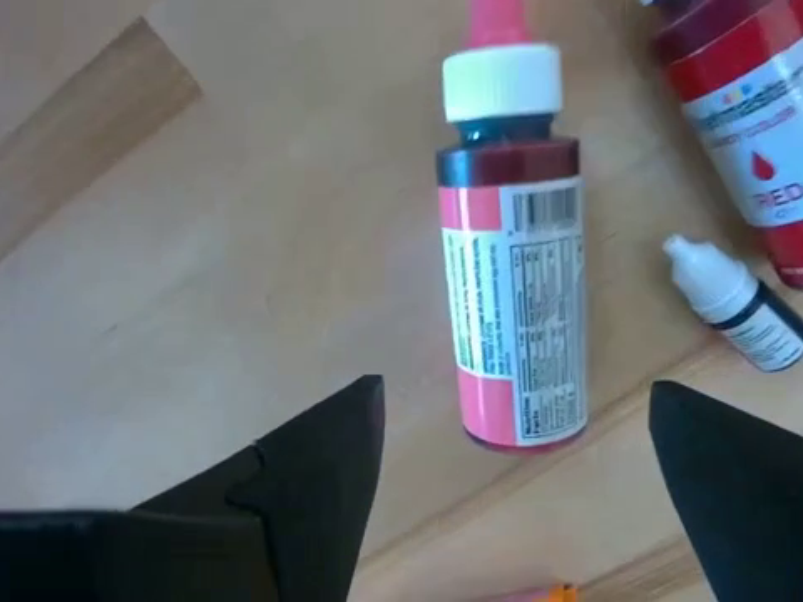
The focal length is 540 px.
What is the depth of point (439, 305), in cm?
15.8
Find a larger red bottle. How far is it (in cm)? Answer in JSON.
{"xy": [790, 136], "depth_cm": 11.6}
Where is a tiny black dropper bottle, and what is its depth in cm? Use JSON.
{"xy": [736, 308], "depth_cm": 14.3}
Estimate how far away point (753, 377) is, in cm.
16.8
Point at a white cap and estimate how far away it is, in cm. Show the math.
Location: (504, 84)
Opposite edges: (444, 87), (559, 76)
Size in pixels = sqrt((559 - 444)**2 + (87 - 76)**2) = 116 px
Physical size ~ 2.5 cm
Depth = focal length * physical size / size in pixels = 540 * 2.5 / 116 = 11.6 cm
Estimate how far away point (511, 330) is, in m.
0.124
